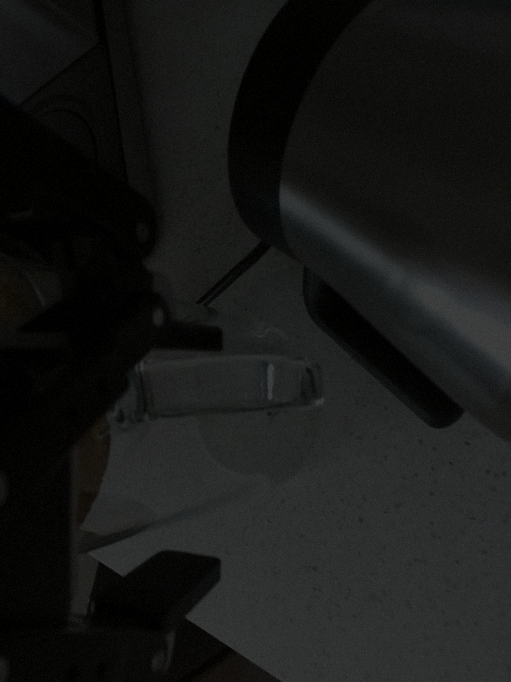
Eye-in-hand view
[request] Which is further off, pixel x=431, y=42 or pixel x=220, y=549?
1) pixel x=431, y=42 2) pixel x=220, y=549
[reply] 2
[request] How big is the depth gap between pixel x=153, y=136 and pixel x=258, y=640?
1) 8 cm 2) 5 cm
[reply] 1
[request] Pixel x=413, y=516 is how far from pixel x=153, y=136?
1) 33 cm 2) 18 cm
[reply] 1
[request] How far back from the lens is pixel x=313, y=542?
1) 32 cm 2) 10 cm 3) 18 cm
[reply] 1
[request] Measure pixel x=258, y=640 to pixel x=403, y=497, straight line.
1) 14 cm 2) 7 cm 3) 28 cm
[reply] 1
